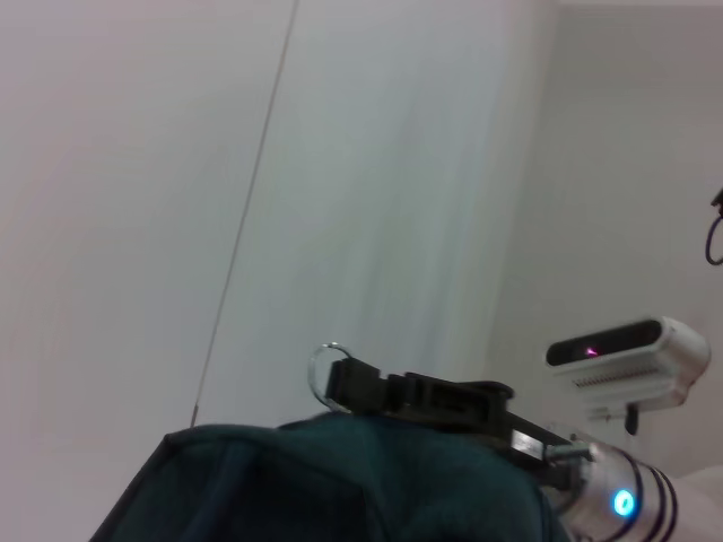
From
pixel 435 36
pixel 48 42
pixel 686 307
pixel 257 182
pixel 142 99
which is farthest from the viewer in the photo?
pixel 686 307

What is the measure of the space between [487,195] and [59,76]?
1.051 meters

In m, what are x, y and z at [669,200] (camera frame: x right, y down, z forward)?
(0.685, -0.161, 1.510)

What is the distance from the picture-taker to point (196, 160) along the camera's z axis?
23.75 inches

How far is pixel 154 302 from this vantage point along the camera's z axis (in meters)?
0.585

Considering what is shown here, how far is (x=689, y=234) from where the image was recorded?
1.481m

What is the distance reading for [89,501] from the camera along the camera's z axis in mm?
557

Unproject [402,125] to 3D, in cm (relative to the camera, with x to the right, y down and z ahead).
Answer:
(6.9, -21.2, 98.1)

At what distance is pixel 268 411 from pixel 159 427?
17.6cm

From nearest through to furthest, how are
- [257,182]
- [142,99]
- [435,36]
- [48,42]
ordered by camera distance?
1. [48,42]
2. [142,99]
3. [257,182]
4. [435,36]

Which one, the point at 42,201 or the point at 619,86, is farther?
the point at 619,86

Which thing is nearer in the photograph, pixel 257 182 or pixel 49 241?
pixel 49 241

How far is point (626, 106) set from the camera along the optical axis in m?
1.581

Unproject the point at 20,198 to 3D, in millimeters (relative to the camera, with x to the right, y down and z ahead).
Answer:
(-220, -50, 459)

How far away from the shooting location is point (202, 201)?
61.9 centimetres

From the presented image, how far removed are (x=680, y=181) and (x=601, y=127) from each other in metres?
0.215

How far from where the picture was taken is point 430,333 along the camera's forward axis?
48.56 inches

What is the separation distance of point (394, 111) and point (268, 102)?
30.5cm

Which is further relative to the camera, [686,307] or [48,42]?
[686,307]

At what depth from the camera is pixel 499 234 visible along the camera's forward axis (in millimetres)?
1537

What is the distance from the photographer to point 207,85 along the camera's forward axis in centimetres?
60.1

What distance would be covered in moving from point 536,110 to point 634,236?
373 millimetres

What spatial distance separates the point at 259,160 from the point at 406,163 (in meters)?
0.370
